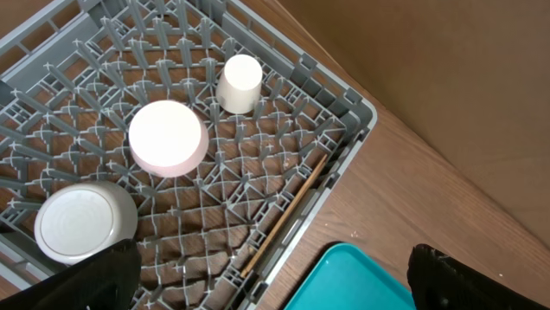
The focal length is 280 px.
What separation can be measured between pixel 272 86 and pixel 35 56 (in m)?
0.377

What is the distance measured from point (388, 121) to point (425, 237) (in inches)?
9.62

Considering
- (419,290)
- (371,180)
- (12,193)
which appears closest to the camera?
(419,290)

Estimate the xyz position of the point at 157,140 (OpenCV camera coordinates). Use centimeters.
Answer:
(-16.5, -2.0, 39.6)

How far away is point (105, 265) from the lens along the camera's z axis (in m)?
0.076

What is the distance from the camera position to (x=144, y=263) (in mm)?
429

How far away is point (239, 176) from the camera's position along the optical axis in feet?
1.604

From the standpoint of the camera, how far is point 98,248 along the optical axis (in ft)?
1.141

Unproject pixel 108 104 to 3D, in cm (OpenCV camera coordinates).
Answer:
(-28.2, -8.6, 47.4)

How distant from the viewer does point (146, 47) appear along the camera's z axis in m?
0.501

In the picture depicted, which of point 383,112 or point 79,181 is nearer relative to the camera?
point 79,181

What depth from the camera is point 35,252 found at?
1.258ft

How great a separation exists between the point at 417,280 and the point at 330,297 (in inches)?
17.67

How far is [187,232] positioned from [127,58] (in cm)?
32.5

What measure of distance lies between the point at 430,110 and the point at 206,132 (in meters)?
0.412

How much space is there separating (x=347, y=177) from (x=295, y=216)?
155 mm

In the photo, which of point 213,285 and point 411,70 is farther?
point 411,70

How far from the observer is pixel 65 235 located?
0.343 m

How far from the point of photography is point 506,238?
588 mm

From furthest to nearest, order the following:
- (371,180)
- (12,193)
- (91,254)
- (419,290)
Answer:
(371,180)
(12,193)
(91,254)
(419,290)

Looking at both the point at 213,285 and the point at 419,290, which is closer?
the point at 419,290

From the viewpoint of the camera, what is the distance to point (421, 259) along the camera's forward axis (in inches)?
3.48

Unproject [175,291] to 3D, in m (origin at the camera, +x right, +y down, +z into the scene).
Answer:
(-0.154, 0.210, 0.431)
